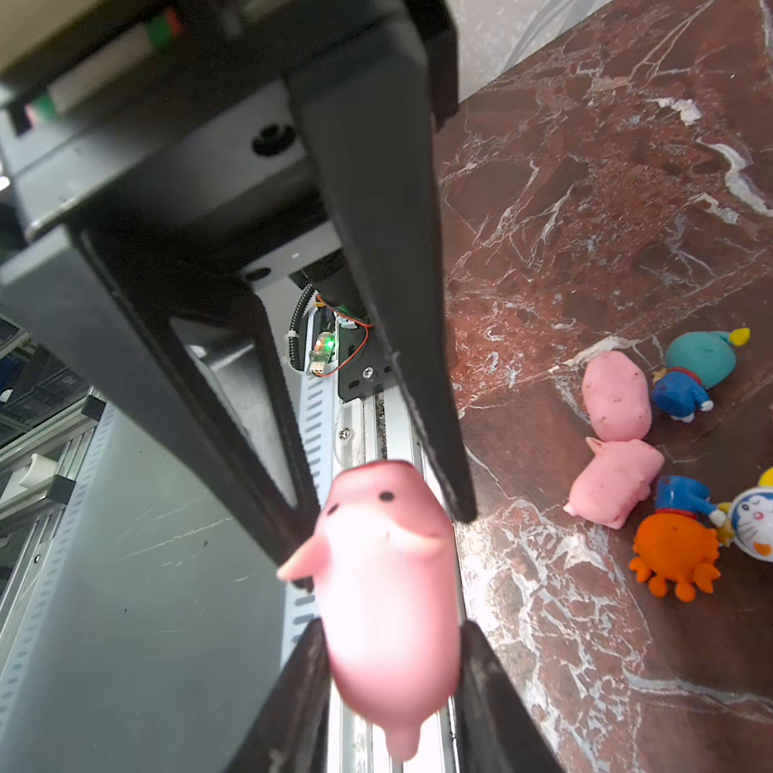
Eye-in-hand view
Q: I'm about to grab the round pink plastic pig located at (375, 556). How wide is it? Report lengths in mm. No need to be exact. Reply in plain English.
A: 27 mm wide.
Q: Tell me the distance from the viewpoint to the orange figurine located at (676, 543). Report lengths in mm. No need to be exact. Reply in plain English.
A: I'd estimate 187 mm.
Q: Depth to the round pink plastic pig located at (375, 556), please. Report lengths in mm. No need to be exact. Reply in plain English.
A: 79 mm from the camera.
